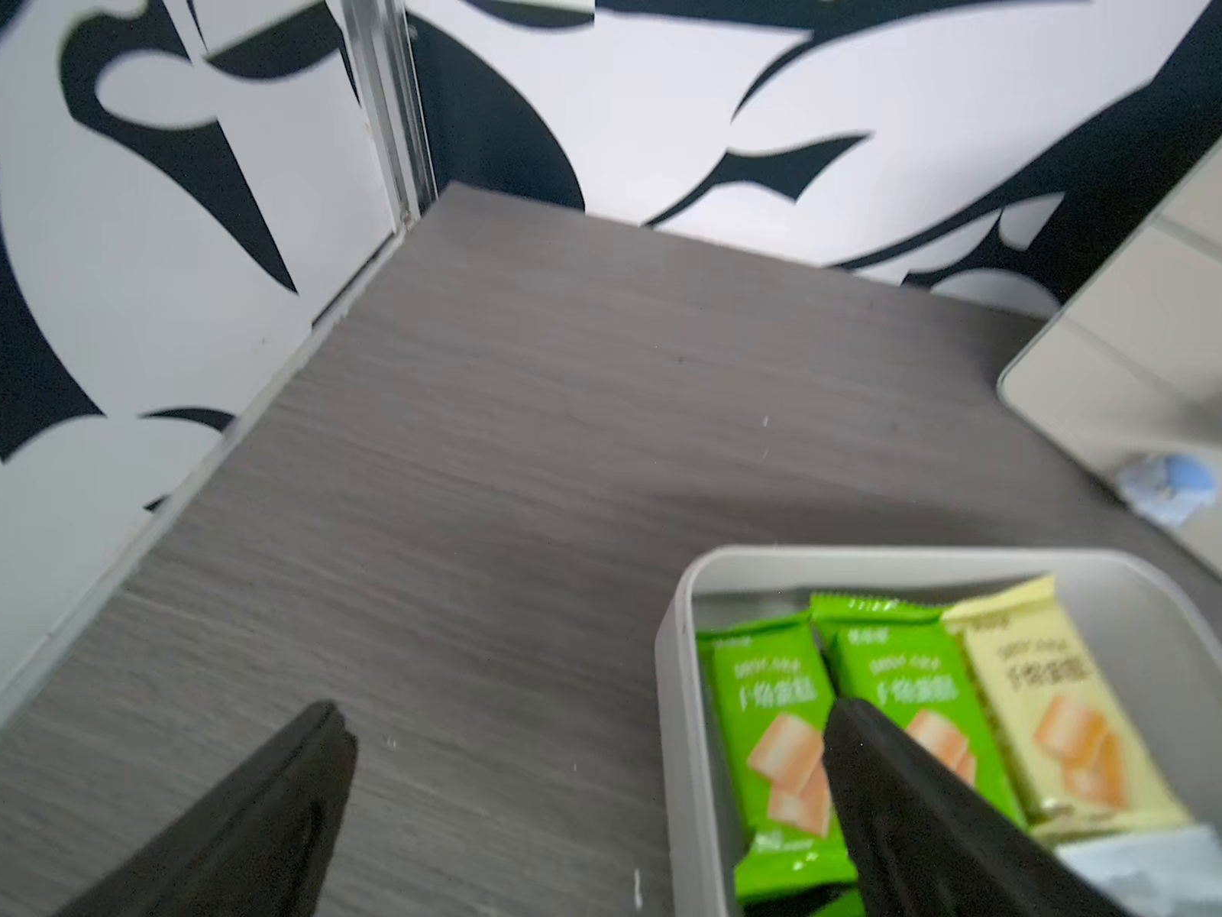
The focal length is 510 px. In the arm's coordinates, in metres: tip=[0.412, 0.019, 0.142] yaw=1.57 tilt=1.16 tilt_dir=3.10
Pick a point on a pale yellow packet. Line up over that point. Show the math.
Pale yellow packet: pixel (1086, 775)
Where the gripper would land: (546, 815)
Offset right in the image ≈ 0.180 m
Offset up in the image ≈ 0.007 m
Image right, in the arm's axes = (cos(yaw), sin(yaw)) = (cos(1.57), sin(1.57)) = (0.001, 1.000)
Image up, in the arm's axes = (-sin(yaw), cos(yaw)) = (-1.000, 0.001)
Move = offset right * image right + offset up * image up = 0.180 * (0.001, 1.000) + 0.007 * (-1.000, 0.001) = (-0.007, 0.180) m
Goal = tip + move = (0.412, 0.019) + (-0.007, 0.180) = (0.405, 0.199) m
Length of the move = sqrt((-0.007)^2 + 0.180^2) = 0.180 m
Lined up before moving (within 0.02 m)? 0.180 >= 0.02, so no
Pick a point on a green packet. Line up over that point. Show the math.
Green packet: pixel (765, 673)
Where the gripper would land: (546, 815)
Offset right in the image ≈ 0.077 m
Offset up in the image ≈ 0.037 m
Image right, in the arm's axes = (cos(yaw), sin(yaw)) = (cos(1.57), sin(1.57)) = (0.001, 1.000)
Image up, in the arm's axes = (-sin(yaw), cos(yaw)) = (-1.000, 0.001)
Move = offset right * image right + offset up * image up = 0.077 * (0.001, 1.000) + 0.037 * (-1.000, 0.001) = (-0.037, 0.077) m
Goal = tip + move = (0.412, 0.019) + (-0.037, 0.077) = (0.375, 0.096) m
Length of the move = sqrt((-0.037)^2 + 0.077^2) = 0.085 m
Lined up before moving (within 0.02 m)? 0.085 >= 0.02, so no
